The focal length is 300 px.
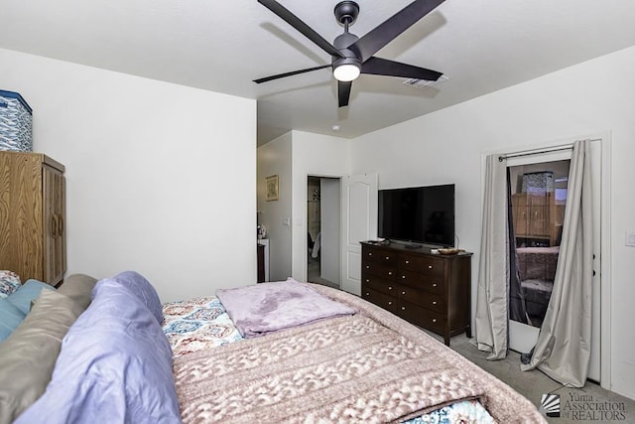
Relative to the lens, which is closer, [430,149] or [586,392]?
[586,392]

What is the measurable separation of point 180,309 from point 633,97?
11.9ft

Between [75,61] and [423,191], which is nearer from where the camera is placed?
[75,61]

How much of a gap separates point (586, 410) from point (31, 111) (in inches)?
186

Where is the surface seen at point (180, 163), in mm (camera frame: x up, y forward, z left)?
(494, 3045, 1396)

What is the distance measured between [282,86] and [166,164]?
139cm

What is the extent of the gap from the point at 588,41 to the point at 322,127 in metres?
2.97

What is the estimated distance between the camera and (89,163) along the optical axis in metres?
2.68

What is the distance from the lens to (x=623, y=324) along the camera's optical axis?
228 centimetres

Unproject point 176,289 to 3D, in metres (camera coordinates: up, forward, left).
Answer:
(-0.78, 3.02, 1.42)

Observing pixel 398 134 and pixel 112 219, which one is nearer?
pixel 112 219

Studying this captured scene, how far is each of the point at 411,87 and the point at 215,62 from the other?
1.87m

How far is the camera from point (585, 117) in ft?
8.12

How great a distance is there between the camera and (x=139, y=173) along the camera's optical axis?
9.41 feet

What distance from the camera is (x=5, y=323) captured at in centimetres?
110

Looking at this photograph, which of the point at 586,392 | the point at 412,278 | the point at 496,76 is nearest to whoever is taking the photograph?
the point at 586,392

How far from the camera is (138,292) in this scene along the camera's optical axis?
157 cm

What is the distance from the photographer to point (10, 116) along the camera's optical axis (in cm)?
207

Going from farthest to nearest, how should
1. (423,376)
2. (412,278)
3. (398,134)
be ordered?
(398,134)
(412,278)
(423,376)

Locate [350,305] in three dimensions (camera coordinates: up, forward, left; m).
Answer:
(-0.63, 2.04, -0.23)

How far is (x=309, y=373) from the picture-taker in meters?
1.20

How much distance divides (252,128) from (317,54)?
131cm

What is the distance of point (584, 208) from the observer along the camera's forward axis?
2.40 m
